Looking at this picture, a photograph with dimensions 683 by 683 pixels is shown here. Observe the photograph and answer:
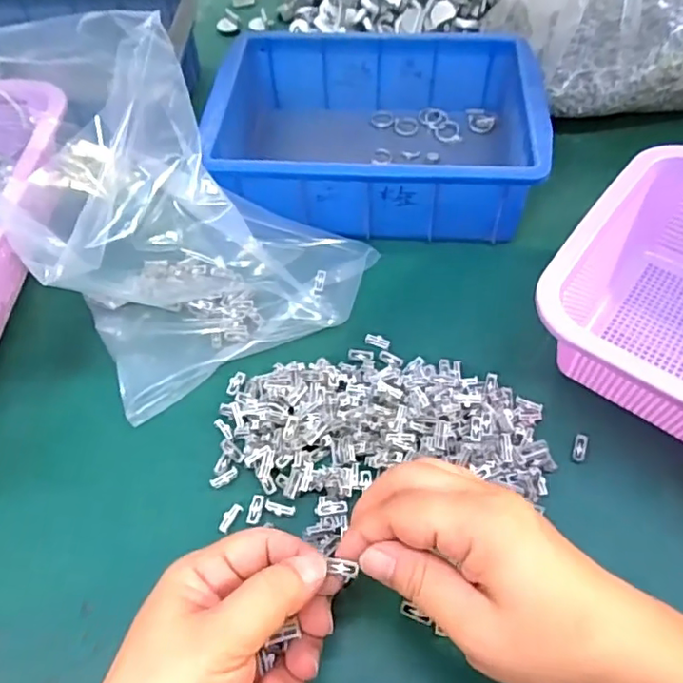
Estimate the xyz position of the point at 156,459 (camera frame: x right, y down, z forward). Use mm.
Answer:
(-111, 71, 351)

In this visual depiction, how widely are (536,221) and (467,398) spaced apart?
18.2 centimetres

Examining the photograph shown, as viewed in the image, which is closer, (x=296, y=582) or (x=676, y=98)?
(x=296, y=582)

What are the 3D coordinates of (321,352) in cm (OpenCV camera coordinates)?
(-1.3, 0.7, 38.4)

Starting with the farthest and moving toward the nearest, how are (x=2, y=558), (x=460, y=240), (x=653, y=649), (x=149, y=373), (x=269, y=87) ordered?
(x=269, y=87), (x=460, y=240), (x=149, y=373), (x=2, y=558), (x=653, y=649)

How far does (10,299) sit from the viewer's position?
1.333ft

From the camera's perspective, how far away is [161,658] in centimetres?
21.3

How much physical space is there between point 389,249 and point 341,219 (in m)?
0.042

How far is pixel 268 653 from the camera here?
0.255 m

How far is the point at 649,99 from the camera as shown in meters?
0.479

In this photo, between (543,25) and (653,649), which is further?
(543,25)

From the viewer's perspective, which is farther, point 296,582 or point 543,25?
point 543,25

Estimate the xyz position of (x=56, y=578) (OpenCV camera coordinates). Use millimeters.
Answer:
(-155, 129, 316)

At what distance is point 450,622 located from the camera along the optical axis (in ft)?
0.723

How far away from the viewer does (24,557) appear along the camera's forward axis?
32.4 cm

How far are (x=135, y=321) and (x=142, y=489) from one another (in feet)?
0.391

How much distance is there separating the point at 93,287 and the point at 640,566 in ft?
1.251

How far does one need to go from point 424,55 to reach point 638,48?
6.60 inches

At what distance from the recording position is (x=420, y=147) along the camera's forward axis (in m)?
0.500

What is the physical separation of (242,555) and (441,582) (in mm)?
88

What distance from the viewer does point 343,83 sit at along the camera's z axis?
20.18 inches

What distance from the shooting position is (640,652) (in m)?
0.208

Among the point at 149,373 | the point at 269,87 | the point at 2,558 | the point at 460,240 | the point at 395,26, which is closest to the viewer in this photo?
the point at 2,558
